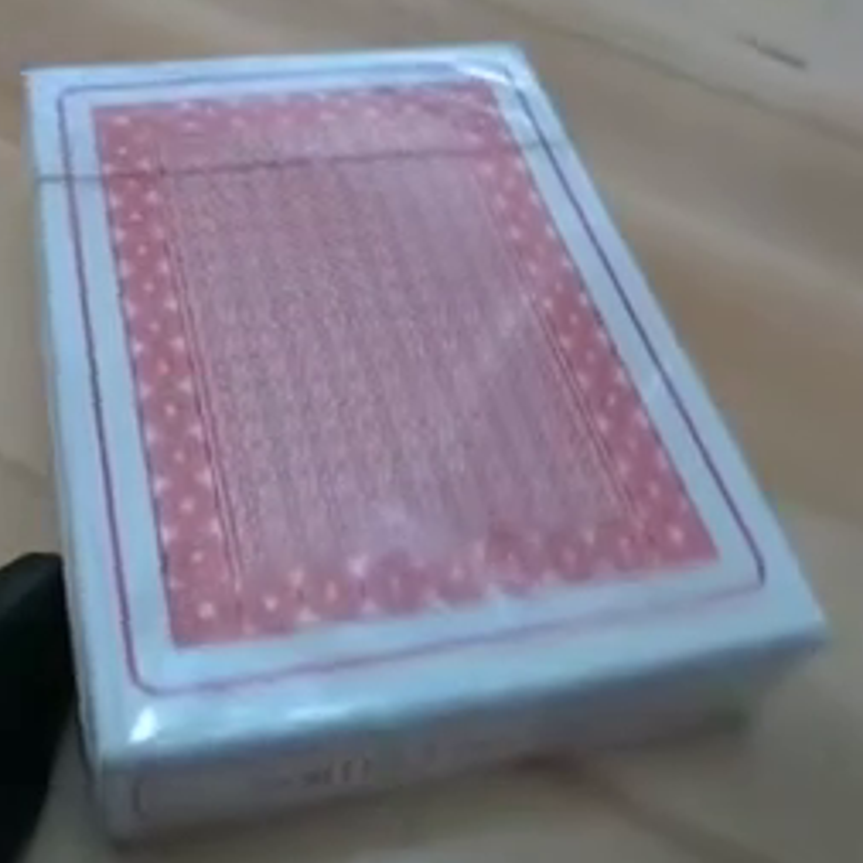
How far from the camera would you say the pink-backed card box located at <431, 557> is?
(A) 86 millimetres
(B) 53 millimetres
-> A
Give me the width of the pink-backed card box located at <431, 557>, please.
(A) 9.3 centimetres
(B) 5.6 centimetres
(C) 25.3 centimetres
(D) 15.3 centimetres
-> B
